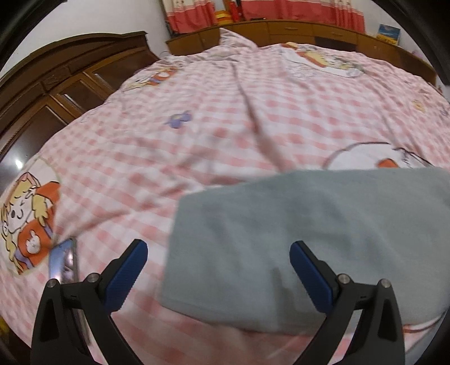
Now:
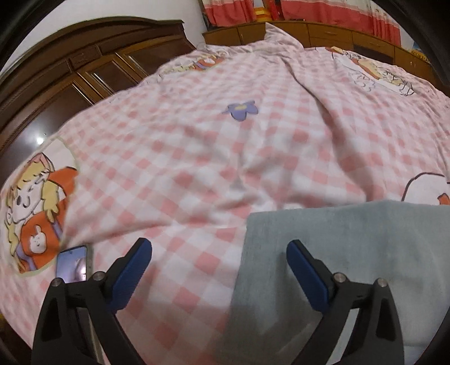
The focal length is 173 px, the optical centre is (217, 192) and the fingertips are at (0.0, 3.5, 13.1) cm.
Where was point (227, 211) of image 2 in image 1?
[165, 196]
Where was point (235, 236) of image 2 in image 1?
[169, 212]
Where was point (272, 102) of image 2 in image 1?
[206, 107]
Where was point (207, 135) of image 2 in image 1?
[153, 143]
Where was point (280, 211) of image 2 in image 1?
[202, 191]
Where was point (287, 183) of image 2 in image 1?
[210, 170]
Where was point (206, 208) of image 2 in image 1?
[152, 196]
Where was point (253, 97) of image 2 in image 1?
[190, 106]
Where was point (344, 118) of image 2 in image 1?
[263, 110]
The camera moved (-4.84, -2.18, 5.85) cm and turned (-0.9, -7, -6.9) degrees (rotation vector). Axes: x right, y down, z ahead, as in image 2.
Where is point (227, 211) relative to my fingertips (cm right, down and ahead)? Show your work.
Match in image 1: (165, 196)
Lens distortion: small
Corrected for the turn = (165, 196) rotated by (0.9, 7, 6.9) degrees = (187, 188)
Disparity in x = 187 - 227 = -40 px
Pixels from centre = 187 - 217 = -30 px
Depth = (focal length * move right - pixels from centre * move ahead) / disparity = (173 * (-4.84) - (-30) * 5.85) / (-40) = (-837.32 - (-175.5)) / (-40) = -661.82 / (-40) = 16.5 cm
Right of the camera = (x - centre x) * depth / focal length = (227 - 217) * 16.5 / 173 = 1.0 cm
Down from the camera = (y - centre y) * depth / focal length = (211 - 192) * 16.5 / 173 = 1.8 cm
From the fingertips = (right, down, depth) - fingertips = (1.0, 1.8, 16.5) - (0.0, 3.5, 13.1) = (1.0, -1.7, 3.4) cm
If I closed now, would that point be between the fingertips? no
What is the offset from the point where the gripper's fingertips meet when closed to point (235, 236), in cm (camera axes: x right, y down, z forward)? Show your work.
Match in image 1: (169, 212)
Lens distortion: small
Corrected for the turn = (169, 212) rotated by (0.9, 7, 6.9) degrees = (189, 204)
Disparity in x = 189 - 235 = -46 px
Pixels from centre = 189 - 217 = -28 px
Depth = (focal length * move right - pixels from centre * move ahead) / disparity = (173 * (-4.84) - (-28) * 5.85) / (-46) = (-837.32 - (-163.8)) / (-46) = -673.52 / (-46) = 14.6 cm
Right of the camera = (x - centre x) * depth / focal length = (235 - 217) * 14.6 / 173 = 1.5 cm
Down from the camera = (y - centre y) * depth / focal length = (236 - 192) * 14.6 / 173 = 3.7 cm
From the fingertips = (right, down, depth) - fingertips = (1.5, 3.7, 14.6) - (0.0, 3.5, 13.1) = (1.5, 0.2, 1.5) cm
If I closed now, would that point be between the fingertips? maybe
